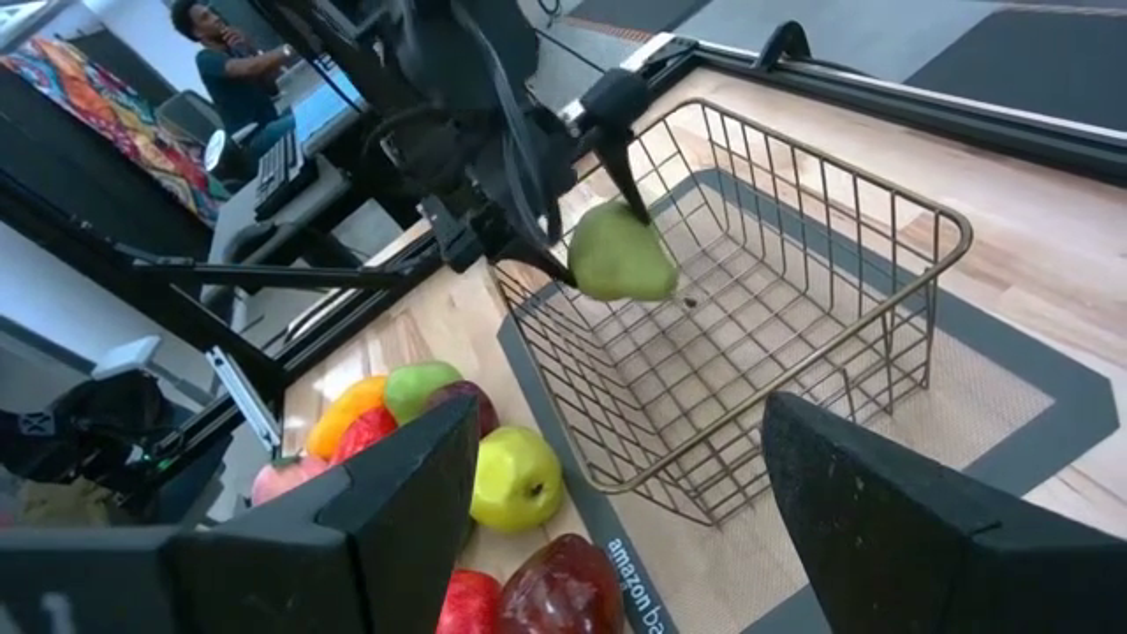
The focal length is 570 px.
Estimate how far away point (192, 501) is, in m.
1.471
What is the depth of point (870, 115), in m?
0.530
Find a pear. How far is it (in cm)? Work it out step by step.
Location: (620, 256)
Edge pixels: (596, 206), (636, 300)
Span in pixels = sqrt((636 - 596)^2 + (300 - 206)^2) = 102 px
Physical span: about 7.9 cm
Depth = focal length * physical span / span in pixels = 570 * 7.9 / 102 = 44.1 cm
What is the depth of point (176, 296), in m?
0.716
